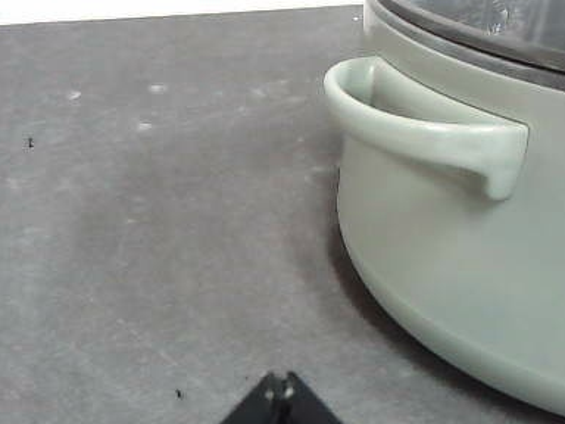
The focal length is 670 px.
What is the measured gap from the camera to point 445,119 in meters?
0.214

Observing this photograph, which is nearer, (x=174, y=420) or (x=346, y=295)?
(x=174, y=420)

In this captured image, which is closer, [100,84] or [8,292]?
[8,292]

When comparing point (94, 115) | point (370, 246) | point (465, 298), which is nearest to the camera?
point (465, 298)

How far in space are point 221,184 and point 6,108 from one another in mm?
207

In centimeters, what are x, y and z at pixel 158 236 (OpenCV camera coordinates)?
(-6.9, 1.3, 36.9)

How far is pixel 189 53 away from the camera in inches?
24.78

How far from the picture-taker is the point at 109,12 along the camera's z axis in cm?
72.0

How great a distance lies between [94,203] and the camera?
39.8 cm

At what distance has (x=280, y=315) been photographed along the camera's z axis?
313mm

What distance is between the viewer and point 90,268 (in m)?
0.342

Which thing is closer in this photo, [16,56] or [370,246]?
[370,246]

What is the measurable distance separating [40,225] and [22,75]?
0.250 m

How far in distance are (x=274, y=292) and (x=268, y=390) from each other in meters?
0.210

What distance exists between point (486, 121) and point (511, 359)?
8.8 cm

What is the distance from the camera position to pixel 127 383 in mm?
275

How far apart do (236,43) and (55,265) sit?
37.2 cm

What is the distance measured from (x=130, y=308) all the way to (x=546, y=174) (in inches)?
7.85

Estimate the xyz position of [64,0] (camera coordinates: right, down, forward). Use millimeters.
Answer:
(-224, -215, 704)

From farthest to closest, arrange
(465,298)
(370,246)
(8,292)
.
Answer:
(8,292) → (370,246) → (465,298)

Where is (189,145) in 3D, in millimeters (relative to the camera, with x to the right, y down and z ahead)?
(-65, -46, 468)

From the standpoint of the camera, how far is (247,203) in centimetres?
39.9

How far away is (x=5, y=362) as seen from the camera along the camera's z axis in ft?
0.935
